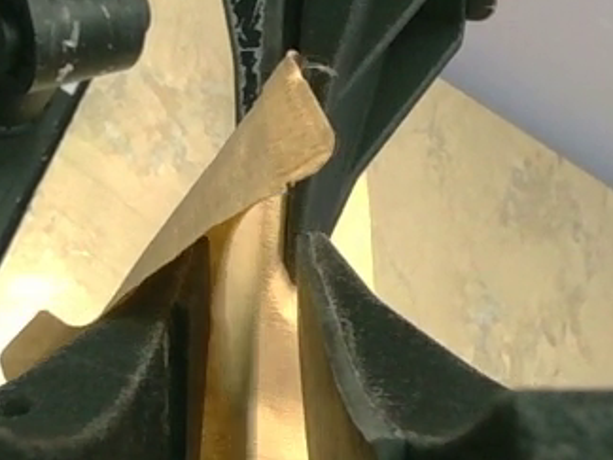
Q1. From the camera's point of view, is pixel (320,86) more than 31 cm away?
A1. No.

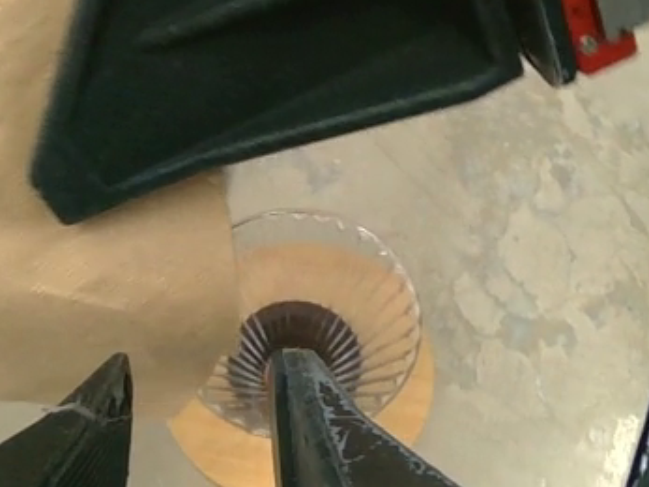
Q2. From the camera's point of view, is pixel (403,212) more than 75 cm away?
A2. No.

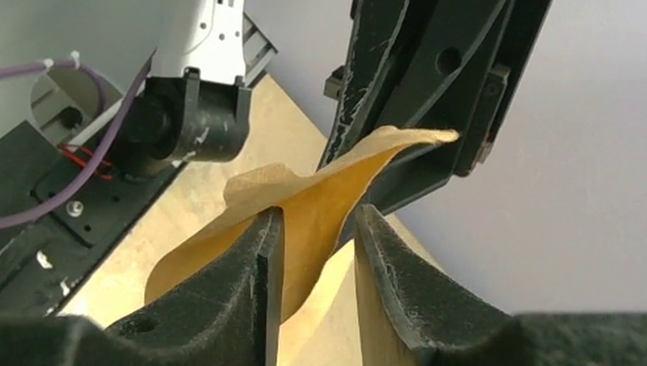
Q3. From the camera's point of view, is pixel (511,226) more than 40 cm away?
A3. Yes.

